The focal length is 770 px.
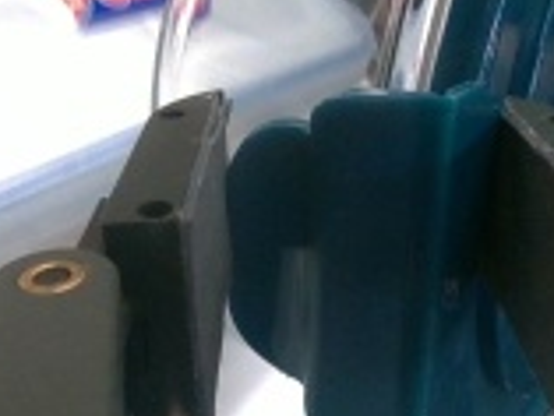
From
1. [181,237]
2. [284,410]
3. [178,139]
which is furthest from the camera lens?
[284,410]

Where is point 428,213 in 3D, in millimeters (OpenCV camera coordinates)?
(20, 1, 101)

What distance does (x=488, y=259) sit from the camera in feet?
0.367

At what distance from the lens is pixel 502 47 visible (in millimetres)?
117

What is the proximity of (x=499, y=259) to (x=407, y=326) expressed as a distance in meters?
0.016

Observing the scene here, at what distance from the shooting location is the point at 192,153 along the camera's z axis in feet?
0.316

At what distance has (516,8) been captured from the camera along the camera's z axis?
119mm

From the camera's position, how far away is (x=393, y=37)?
0.121 meters

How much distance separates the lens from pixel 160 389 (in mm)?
87

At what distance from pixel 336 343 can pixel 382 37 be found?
0.163 feet

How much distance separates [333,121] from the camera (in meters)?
0.101

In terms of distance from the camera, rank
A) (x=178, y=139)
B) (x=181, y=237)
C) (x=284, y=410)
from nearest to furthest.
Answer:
(x=181, y=237) → (x=178, y=139) → (x=284, y=410)

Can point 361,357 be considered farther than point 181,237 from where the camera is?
Yes

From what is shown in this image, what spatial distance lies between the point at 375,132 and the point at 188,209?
3.0 centimetres

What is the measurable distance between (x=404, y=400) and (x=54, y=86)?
109 millimetres

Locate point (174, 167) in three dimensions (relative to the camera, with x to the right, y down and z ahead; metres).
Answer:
(-0.012, -0.005, 0.093)

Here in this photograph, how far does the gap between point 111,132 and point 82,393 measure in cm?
11.9

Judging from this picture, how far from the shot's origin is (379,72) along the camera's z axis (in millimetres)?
124

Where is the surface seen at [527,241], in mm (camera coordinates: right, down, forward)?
(32, 4, 97)

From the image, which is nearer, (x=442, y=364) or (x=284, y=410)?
(x=442, y=364)

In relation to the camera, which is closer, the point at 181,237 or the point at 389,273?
the point at 181,237

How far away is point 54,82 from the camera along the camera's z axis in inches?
6.99

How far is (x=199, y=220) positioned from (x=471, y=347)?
0.057 m
